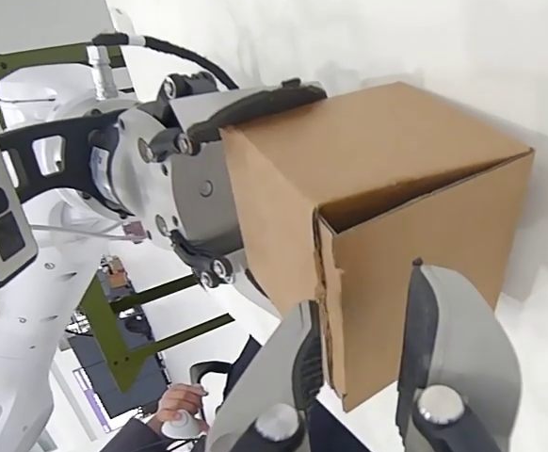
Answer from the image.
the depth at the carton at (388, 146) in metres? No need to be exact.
0.15 m
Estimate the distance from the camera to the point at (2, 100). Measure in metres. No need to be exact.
0.34 m
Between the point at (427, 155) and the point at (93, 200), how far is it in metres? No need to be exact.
0.22 m
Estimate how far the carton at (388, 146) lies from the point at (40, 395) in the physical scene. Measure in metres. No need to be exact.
0.42 m
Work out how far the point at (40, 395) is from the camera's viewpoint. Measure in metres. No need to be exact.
0.43 m
